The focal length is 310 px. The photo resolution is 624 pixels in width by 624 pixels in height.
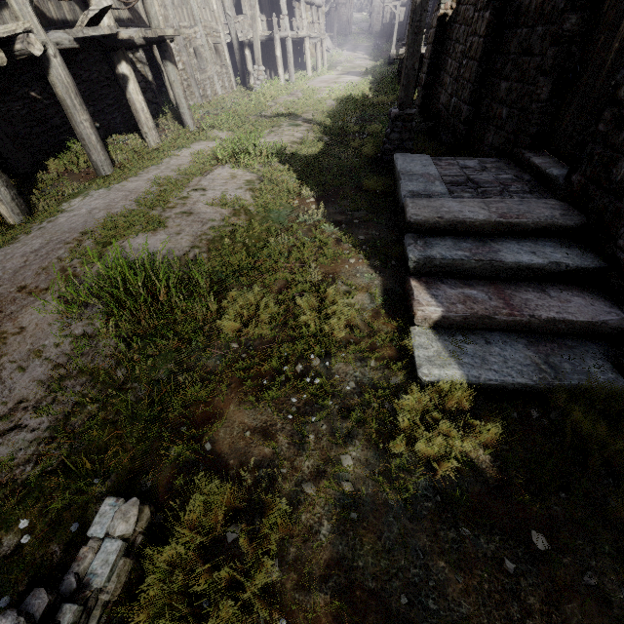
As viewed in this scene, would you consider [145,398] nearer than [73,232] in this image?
Yes

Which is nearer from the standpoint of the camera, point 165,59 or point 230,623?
point 230,623

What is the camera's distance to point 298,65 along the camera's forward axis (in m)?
30.1

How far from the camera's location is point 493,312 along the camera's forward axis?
11.4 feet

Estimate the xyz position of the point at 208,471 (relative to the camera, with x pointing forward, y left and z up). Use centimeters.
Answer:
(271, 90, -139)

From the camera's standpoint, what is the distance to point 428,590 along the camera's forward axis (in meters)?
2.15

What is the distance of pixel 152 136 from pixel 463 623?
38.1 feet

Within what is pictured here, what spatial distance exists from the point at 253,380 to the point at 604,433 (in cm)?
323

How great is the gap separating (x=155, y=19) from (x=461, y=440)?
13167 millimetres

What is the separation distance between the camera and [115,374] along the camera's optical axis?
3279 millimetres

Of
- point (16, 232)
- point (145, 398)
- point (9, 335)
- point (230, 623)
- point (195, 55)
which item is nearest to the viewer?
point (230, 623)

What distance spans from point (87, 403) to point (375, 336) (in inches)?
122

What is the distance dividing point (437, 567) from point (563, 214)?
4585 mm

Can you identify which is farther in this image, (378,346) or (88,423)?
(378,346)

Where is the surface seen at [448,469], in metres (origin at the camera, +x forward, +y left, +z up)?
(2.54, -1.12, -1.28)

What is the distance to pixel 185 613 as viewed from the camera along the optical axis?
1.96m

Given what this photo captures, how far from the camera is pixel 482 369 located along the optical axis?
3191mm

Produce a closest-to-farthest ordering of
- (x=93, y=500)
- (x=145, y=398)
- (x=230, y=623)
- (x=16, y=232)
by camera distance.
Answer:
(x=230, y=623)
(x=93, y=500)
(x=145, y=398)
(x=16, y=232)

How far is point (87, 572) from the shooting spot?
6.53ft

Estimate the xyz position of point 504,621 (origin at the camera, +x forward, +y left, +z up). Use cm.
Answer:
(203, -125, -202)

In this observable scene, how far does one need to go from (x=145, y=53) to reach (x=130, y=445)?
23.6 m

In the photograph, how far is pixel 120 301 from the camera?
3.90m

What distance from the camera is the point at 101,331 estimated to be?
343 centimetres
